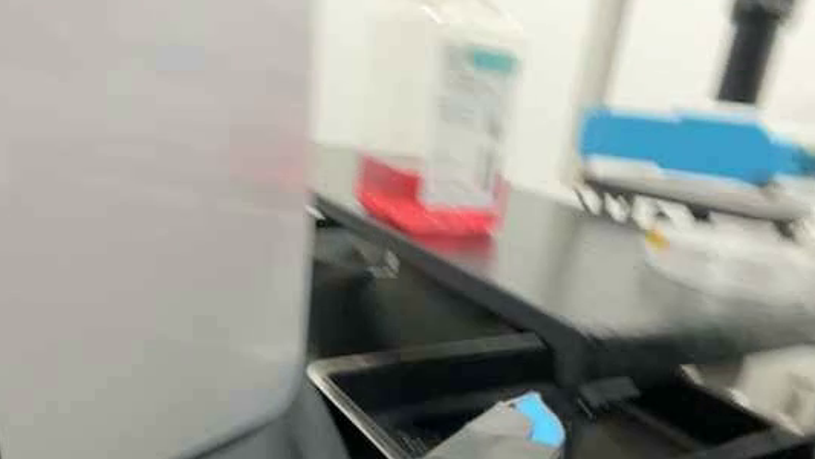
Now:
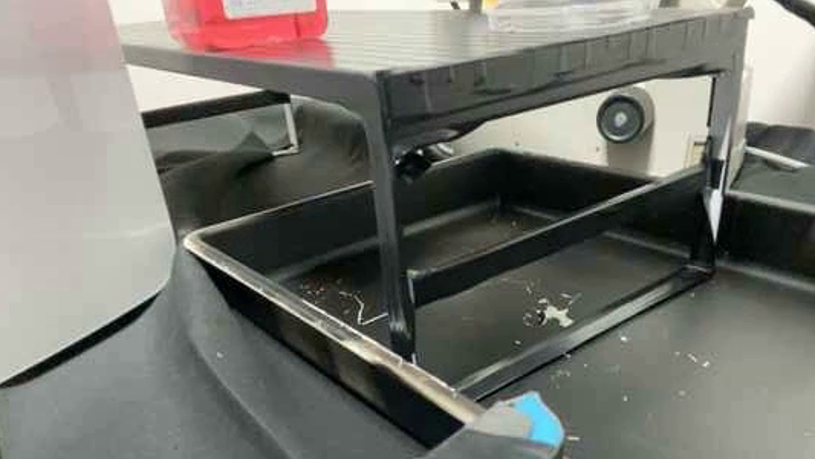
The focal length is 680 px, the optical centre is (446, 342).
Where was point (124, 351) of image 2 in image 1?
out of view
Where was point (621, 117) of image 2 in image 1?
hidden
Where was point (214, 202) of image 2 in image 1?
[321, 318]
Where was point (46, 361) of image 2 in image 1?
out of view
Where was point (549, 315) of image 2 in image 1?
out of view
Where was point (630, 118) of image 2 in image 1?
hidden
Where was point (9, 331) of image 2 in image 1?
[146, 436]
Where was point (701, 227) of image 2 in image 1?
out of view
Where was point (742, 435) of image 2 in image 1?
out of view
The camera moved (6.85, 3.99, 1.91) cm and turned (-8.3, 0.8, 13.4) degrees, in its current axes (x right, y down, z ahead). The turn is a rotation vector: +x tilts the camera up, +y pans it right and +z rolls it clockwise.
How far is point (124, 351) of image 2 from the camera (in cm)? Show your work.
In image 1: out of view, so can't triangulate
Estimated depth ≈ 38.9 cm
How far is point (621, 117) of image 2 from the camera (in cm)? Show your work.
In image 1: hidden, so can't triangulate
Estimated depth ≈ 54.7 cm
